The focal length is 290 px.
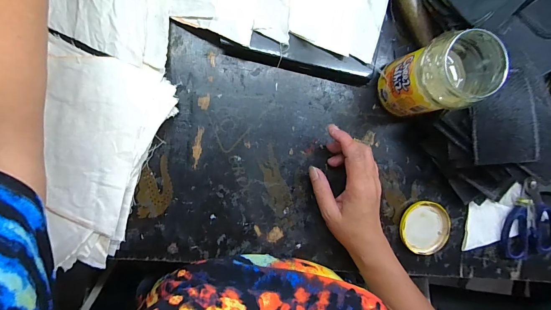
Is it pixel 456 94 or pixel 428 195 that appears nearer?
pixel 456 94

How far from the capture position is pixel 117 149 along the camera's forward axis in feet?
1.10

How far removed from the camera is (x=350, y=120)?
0.40 meters

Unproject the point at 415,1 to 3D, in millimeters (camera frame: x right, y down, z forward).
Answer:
(178, -195, 375)

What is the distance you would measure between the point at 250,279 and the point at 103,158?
213 mm

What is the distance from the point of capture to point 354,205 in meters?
0.33

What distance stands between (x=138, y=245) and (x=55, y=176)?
0.392ft

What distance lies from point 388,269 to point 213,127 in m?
0.28

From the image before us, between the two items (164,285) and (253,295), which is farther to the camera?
(164,285)

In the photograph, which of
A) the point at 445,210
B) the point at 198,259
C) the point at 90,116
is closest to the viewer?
the point at 90,116

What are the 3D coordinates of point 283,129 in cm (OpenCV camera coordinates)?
(1.1, -3.4, 38.5)

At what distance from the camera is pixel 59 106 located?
1.071 ft

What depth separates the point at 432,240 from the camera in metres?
0.42

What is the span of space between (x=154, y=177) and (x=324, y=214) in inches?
8.40

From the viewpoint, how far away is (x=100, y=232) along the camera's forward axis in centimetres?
33.0

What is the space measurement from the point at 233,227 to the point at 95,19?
298 millimetres

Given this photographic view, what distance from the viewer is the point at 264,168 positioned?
1.252 ft

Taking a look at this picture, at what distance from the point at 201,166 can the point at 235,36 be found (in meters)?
0.16

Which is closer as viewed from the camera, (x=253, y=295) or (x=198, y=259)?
(x=253, y=295)

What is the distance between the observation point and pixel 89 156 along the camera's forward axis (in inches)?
12.92

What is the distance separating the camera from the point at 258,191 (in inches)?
14.97

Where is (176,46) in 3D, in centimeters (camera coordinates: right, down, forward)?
(-12.3, -13.4, 36.4)

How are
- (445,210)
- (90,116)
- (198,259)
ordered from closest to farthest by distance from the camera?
(90,116) → (198,259) → (445,210)
